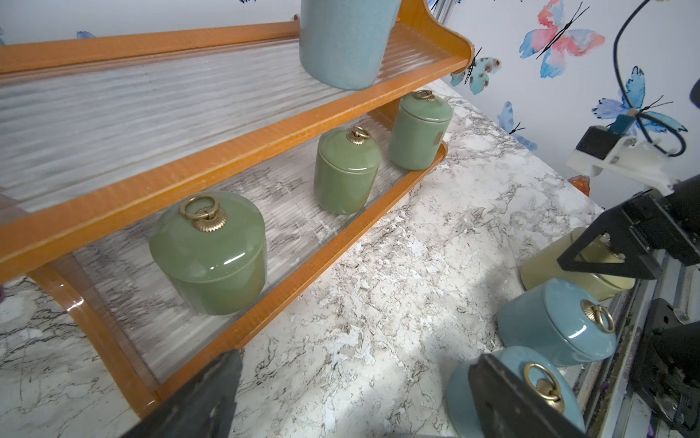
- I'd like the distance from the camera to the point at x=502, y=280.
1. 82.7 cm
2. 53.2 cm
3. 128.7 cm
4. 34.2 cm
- 4
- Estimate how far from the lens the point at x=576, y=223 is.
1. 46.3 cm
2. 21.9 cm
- 1
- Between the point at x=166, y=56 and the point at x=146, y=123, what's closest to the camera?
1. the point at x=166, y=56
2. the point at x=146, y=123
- 2
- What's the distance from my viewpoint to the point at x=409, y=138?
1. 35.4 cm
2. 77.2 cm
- 1
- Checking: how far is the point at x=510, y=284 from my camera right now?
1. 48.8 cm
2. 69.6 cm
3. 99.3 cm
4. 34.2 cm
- 4
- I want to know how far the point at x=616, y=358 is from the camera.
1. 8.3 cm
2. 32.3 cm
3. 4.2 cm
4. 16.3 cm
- 2
